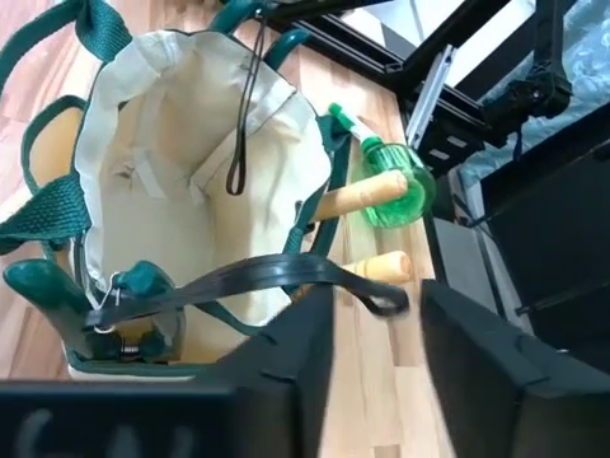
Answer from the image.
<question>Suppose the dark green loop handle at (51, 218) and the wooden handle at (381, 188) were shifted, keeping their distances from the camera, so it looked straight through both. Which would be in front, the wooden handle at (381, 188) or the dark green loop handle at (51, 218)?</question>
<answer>the dark green loop handle</answer>
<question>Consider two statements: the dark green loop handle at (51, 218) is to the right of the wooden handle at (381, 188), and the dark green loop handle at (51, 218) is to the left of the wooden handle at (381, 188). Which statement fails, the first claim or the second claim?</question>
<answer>the first claim</answer>
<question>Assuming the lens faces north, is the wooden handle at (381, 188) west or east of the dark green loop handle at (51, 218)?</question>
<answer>east</answer>
